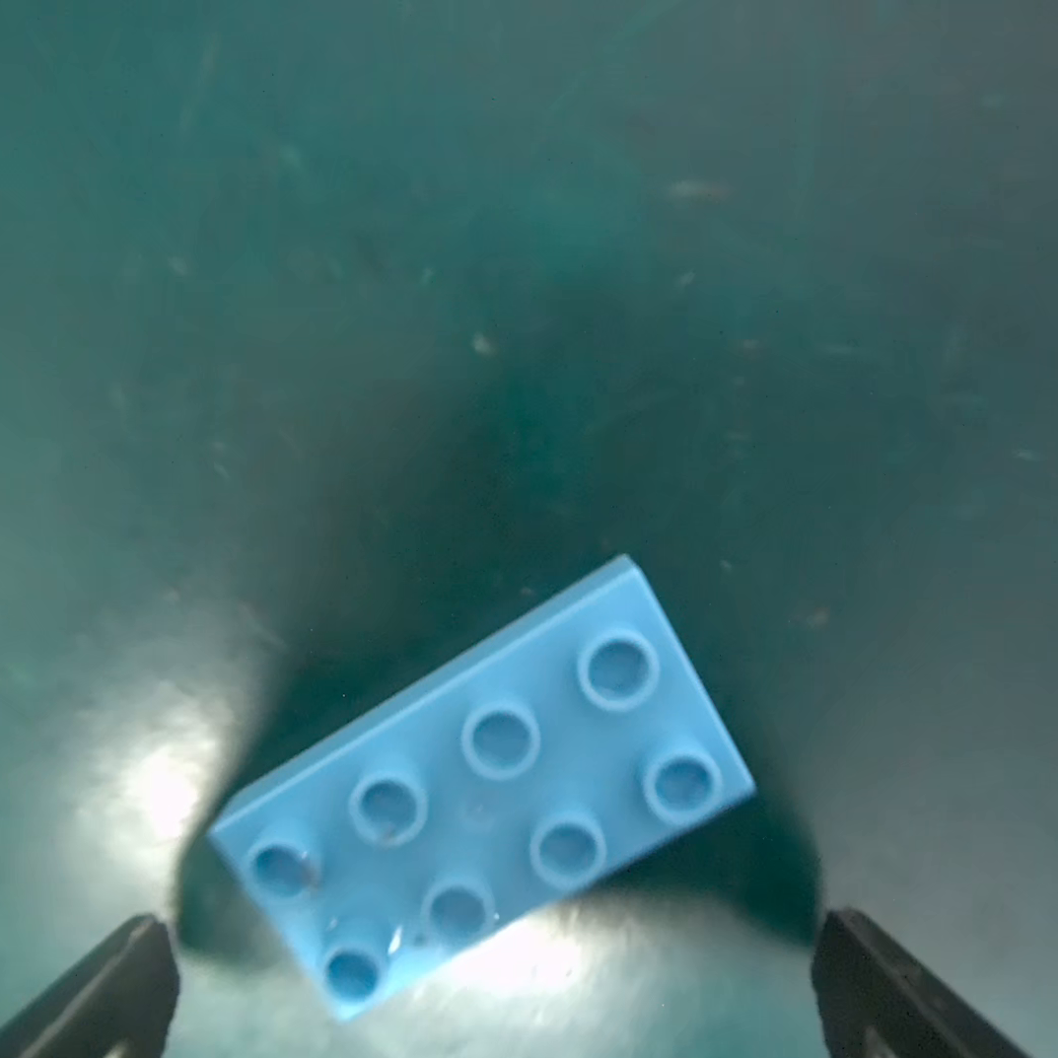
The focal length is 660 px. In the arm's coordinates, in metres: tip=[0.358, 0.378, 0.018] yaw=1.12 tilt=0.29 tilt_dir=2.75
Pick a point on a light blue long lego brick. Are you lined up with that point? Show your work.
Light blue long lego brick: at (549, 757)
Spot straight below the gripper: (479, 947)
Error right in the picture ≈ 0.009 m
Error up in the picture ≈ 0.032 m
Picture right, in the arm's axes = (cos(yaw), sin(yaw)) = (cos(1.12), sin(1.12)) = (0.436, 0.900)
Picture up, in the arm's axes = (-sin(yaw), cos(yaw)) = (-0.900, 0.436)
Move = error right × picture right + error up × picture up = 0.009 × (0.436, 0.900) + 0.032 × (-0.900, 0.436) = (-0.025, 0.022) m
New position = tip + move = (0.358, 0.378) + (-0.025, 0.022) = (0.333, 0.400) m
Distance to move = √((-0.025)² + 0.022²) = 0.033 m
Lined up (within 0.02 m)? 0.033 ≥ 0.02, so no
